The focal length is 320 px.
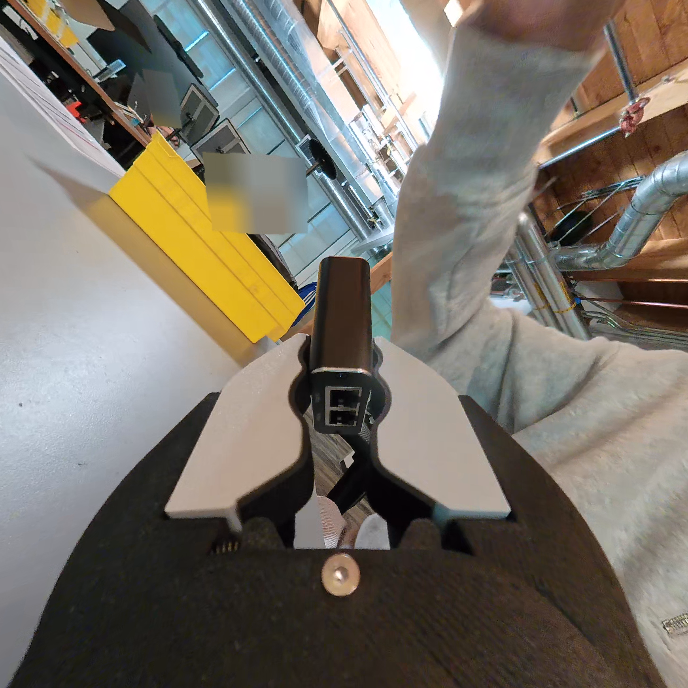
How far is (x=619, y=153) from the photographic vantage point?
254.9 cm

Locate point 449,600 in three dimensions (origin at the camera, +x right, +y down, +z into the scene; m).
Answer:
(0.016, 0.038, 0.045)

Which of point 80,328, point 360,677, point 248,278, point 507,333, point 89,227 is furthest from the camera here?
point 248,278

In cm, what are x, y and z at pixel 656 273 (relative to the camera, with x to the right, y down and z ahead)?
(240.0, -53.7, 244.8)

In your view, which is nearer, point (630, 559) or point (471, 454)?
point (471, 454)

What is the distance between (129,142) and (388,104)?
2735 millimetres

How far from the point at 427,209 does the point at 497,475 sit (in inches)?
8.25

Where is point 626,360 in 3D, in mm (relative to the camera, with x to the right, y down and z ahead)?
(298, 18, 332)

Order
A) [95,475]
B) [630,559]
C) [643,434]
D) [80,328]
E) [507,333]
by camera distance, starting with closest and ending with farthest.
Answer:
[95,475], [80,328], [630,559], [643,434], [507,333]

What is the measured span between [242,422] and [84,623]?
44 mm

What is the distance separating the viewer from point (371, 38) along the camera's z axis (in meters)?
3.866

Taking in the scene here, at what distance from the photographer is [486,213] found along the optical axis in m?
0.222

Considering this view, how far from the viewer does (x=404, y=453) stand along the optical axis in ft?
0.240

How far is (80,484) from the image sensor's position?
0.110m

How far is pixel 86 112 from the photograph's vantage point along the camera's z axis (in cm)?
257.0

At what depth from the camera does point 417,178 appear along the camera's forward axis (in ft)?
0.756

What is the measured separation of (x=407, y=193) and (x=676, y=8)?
117.93 inches

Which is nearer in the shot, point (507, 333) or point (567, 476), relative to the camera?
point (567, 476)

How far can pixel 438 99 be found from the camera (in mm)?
2485

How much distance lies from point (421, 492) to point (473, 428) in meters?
0.025

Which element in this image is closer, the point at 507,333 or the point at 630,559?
the point at 630,559

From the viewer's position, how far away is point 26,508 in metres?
0.091

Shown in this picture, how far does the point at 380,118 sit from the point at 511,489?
5.402 meters
